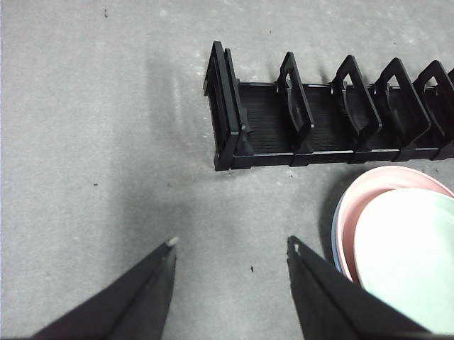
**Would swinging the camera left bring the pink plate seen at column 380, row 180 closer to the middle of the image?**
No

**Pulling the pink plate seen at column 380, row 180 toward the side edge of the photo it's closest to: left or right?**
Right

